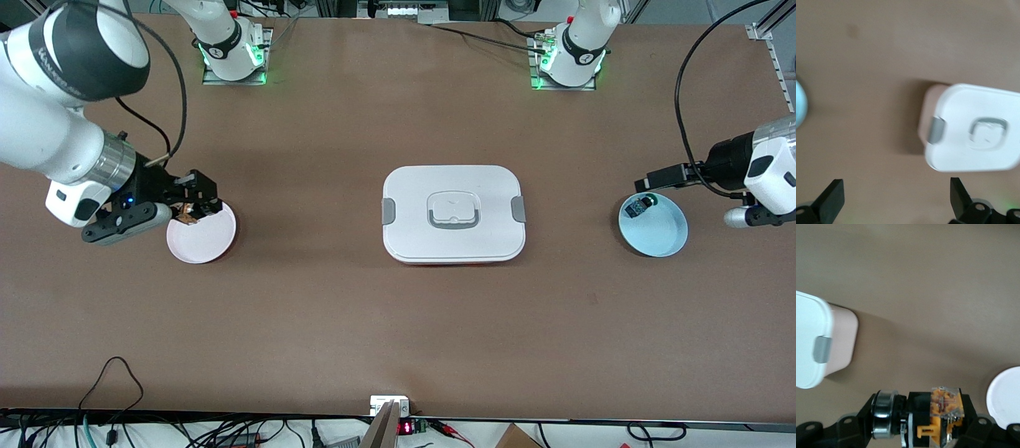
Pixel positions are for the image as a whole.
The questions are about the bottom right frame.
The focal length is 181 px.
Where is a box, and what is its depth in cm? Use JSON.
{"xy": [804, 347], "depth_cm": 44.5}
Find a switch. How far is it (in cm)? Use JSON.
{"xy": [944, 411], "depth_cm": 12.2}
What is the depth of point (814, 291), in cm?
62.4
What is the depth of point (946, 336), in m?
0.511
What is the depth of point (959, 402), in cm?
13.2
